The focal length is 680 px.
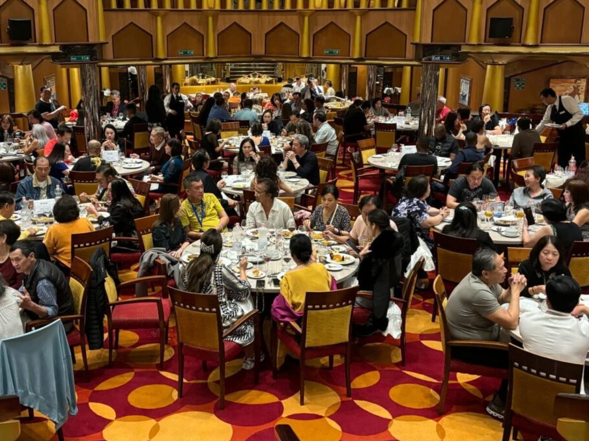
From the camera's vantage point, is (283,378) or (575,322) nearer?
(575,322)

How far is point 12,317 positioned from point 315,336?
2.08 metres

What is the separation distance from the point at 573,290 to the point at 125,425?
309cm

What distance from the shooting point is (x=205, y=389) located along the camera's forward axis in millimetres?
5282

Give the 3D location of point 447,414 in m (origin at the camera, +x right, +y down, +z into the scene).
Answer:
(1.11, 1.41, 5.03)

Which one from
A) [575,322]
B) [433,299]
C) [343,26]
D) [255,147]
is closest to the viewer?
[575,322]

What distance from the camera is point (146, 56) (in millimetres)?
13725

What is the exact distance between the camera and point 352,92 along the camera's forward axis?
21581mm

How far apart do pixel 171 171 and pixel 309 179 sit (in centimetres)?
179

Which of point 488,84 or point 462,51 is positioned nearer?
point 462,51

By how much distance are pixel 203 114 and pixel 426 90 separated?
423 centimetres

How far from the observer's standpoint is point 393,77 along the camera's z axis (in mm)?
21021

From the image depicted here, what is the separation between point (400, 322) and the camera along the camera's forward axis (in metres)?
5.74

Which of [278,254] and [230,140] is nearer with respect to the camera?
[278,254]

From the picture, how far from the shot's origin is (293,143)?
358 inches

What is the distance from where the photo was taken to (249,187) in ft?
25.9

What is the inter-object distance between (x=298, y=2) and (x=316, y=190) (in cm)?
758

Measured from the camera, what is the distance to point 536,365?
396cm

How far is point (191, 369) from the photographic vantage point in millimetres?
5611

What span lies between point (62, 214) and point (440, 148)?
628 cm

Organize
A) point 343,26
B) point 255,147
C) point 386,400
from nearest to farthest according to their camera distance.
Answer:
point 386,400
point 255,147
point 343,26

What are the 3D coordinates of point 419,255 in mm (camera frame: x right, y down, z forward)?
(1113, 318, 6190)

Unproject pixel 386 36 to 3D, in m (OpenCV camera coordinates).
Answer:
(1.88, -3.80, 14.19)
